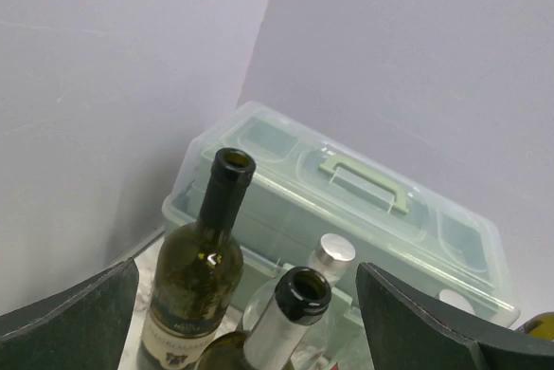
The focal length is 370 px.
Answer right or left: which side of the gripper is the black cap at (303, 292) on in the image?
Right.
Are the fingers to the left of the olive-green wine bottle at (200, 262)?
No.
Does the olive-green wine bottle have to move farther from or closer to the camera to get to the black cap at (303, 292)?
Closer.
